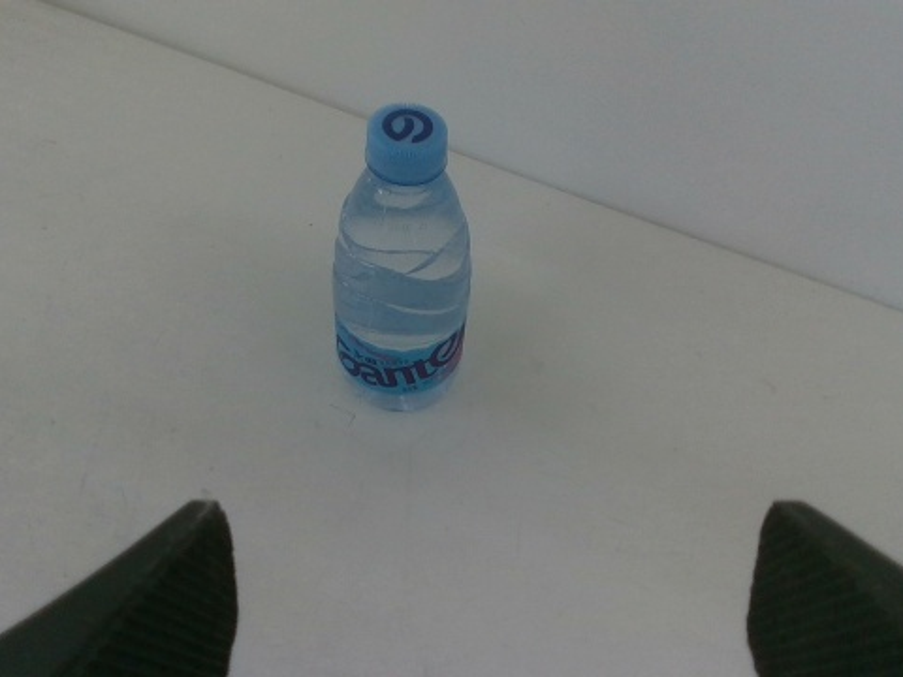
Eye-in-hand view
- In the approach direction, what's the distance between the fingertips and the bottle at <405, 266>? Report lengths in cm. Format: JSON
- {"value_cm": 25.0}
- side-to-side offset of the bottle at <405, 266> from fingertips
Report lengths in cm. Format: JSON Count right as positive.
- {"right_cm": -2.4}
